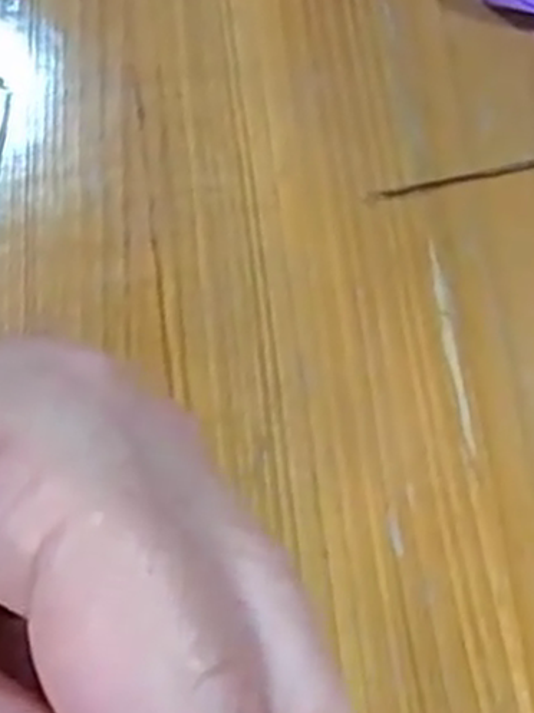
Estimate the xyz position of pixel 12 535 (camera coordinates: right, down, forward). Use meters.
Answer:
(-0.028, 0.020, 0.119)

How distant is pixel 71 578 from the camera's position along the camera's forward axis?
0.12m

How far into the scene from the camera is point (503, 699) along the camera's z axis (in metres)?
0.20

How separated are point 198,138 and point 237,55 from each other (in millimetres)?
33

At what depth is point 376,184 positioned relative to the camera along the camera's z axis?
27.3cm

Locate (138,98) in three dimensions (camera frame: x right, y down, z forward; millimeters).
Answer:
(-36, -76, 302)

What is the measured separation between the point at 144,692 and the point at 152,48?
0.775 ft

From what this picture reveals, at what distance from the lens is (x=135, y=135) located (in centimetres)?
30.1

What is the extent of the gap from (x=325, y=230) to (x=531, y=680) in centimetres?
12.7

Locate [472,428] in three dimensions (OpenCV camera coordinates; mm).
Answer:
(49, 17, 237)

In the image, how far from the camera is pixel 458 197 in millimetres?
270

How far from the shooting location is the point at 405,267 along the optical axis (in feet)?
0.86

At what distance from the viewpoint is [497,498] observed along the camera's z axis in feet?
0.74

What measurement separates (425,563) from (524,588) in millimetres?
22

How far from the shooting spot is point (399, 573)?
0.22 m

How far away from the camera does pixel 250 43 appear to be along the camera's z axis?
1.013ft
